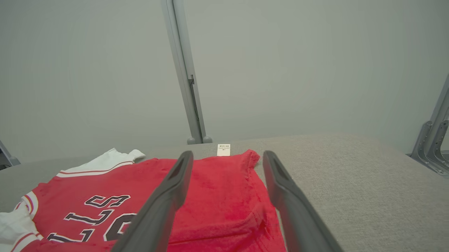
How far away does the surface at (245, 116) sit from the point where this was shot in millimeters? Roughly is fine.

about 706 millimetres

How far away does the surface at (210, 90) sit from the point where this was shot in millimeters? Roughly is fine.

about 667 millimetres

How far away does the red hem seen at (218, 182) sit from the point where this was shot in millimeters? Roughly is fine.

about 264 millimetres

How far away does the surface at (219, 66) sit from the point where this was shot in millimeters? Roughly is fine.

about 627 millimetres

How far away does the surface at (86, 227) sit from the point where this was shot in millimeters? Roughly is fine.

about 219 millimetres

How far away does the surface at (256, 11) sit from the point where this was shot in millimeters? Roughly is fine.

about 547 millimetres

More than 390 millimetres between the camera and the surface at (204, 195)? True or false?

false

